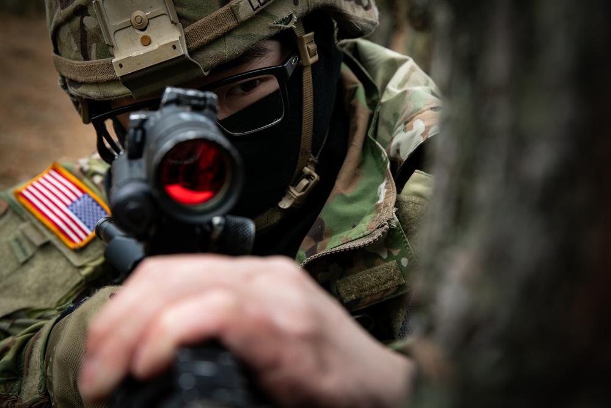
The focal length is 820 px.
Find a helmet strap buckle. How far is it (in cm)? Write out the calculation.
Location: (300, 187)
Endpoints: (285, 209), (315, 159)
Apparent size = √((315 − 285)² + (209 − 159)²) = 58 px
Actual size ≈ 4.2 cm
Distance = focal length × actual size / apparent size = 820 × 4.2 / 58 = 59.4 cm
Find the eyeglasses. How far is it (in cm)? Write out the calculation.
Location: (234, 101)
Endpoints: (95, 126), (285, 90)
Apparent size = √((285 − 95)² + (126 − 90)²) = 193 px
Actual size ≈ 13.3 cm
Distance = focal length × actual size / apparent size = 820 × 13.3 / 193 = 56.5 cm
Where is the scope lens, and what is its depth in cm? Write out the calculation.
Location: (193, 172)
Endpoints: (166, 192), (220, 150)
Apparent size = √((220 − 166)² + (192 − 150)²) = 68 px
Actual size ≈ 3.5 cm
Distance = focal length × actual size / apparent size = 820 × 3.5 / 68 = 42.2 cm
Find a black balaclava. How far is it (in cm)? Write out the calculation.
Location: (286, 134)
Endpoints: (246, 215), (332, 22)
Apparent size = √((332 − 246)² + (215 − 22)²) = 211 px
Actual size ≈ 15.0 cm
Distance = focal length × actual size / apparent size = 820 × 15.0 / 211 = 58.3 cm
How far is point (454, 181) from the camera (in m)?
0.334
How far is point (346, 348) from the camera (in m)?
0.358
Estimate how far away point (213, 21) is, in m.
0.545
